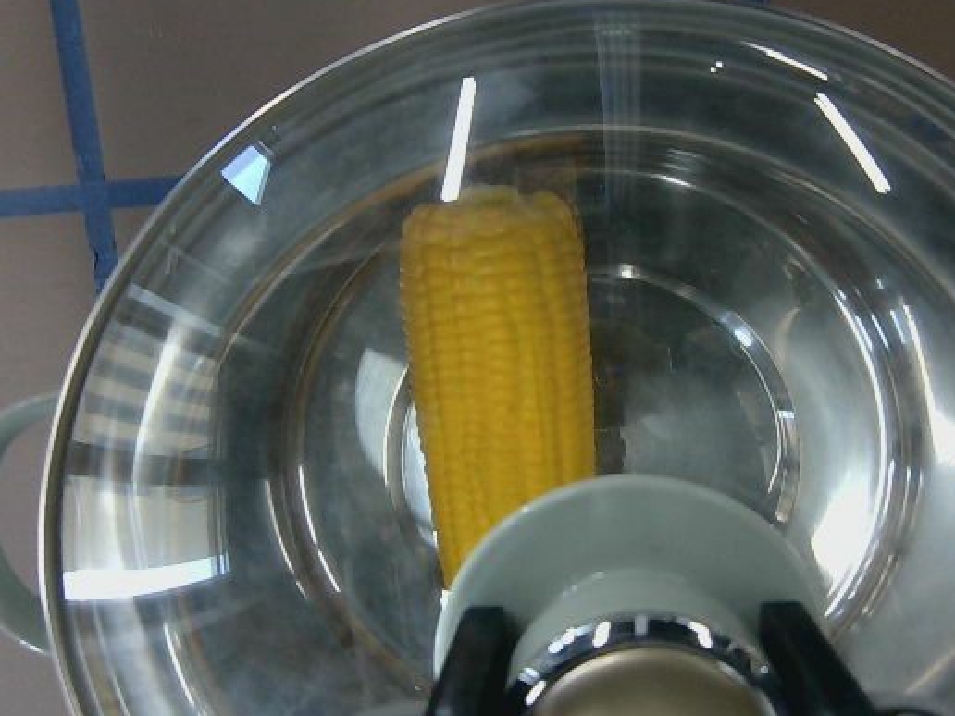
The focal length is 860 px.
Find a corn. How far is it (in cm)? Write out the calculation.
Location: (498, 370)
Edge pixels: (412, 392), (593, 377)
Span in the image = √((593 − 412)² + (392 − 377)²) = 182 px
Actual span ≈ 4.9 cm
Distance from the camera = focal length × actual span ÷ span in the image = 860 × 4.9 ÷ 182 = 23.2 cm
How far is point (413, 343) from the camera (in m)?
0.231
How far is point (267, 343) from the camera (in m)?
0.210
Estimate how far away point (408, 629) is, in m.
0.269
